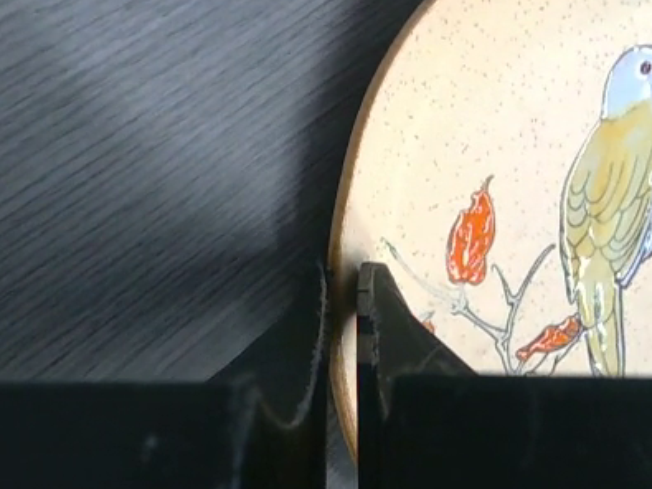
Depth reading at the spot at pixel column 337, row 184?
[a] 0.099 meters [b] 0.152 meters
b
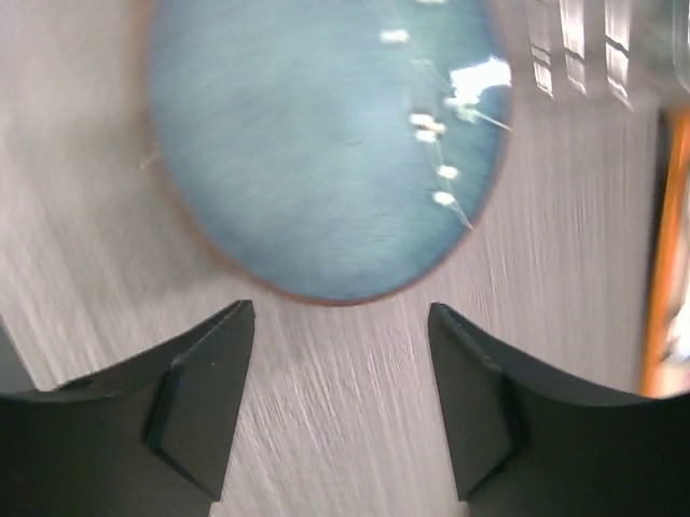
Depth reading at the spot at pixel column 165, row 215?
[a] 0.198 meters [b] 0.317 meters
a
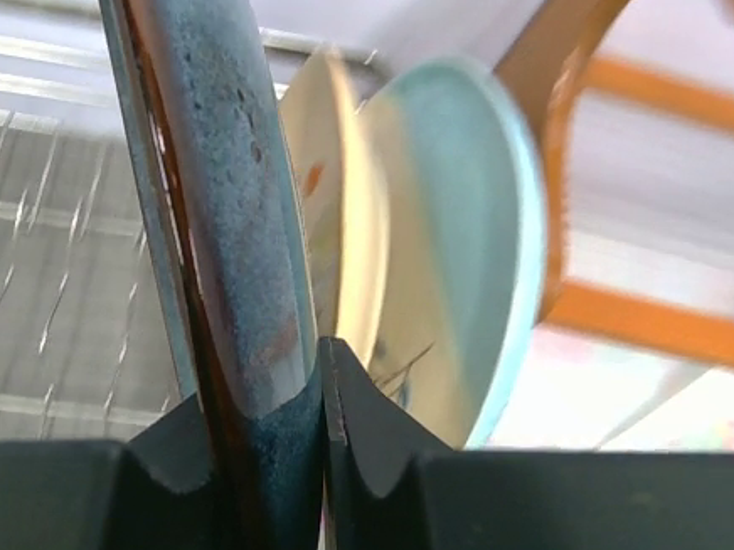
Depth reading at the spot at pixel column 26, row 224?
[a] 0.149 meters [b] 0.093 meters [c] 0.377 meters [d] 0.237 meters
c
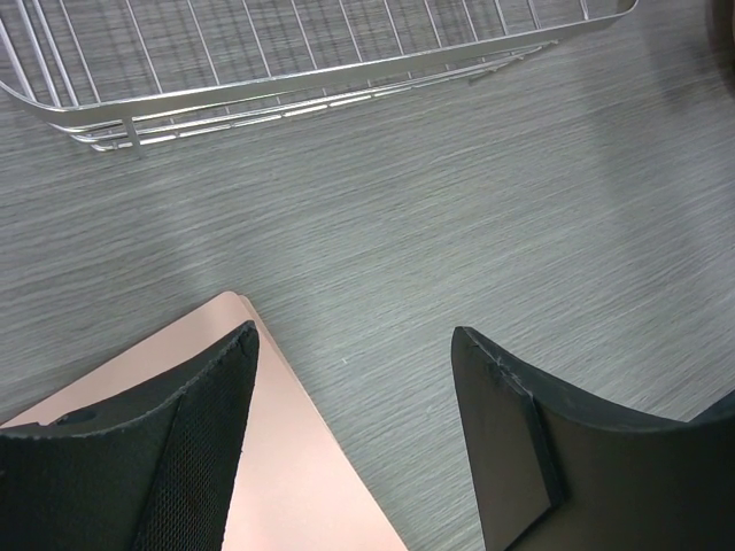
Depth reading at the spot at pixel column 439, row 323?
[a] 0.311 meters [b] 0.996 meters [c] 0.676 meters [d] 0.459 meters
a
